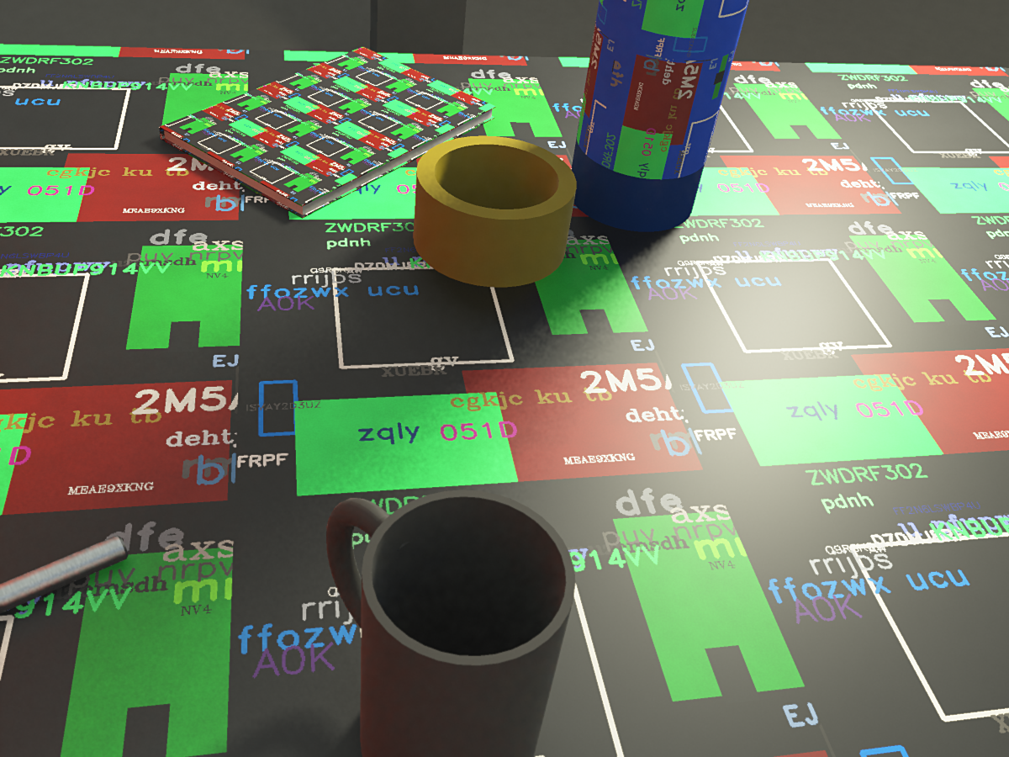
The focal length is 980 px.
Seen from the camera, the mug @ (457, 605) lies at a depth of 37.1 centimeters.
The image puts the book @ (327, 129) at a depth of 69.2 centimeters.
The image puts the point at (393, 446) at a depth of 48.4 centimeters.
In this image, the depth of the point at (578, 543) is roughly 45.0 centimeters.
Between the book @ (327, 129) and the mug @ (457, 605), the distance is 42.8 centimeters.
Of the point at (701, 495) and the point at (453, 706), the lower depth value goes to the point at (453, 706).
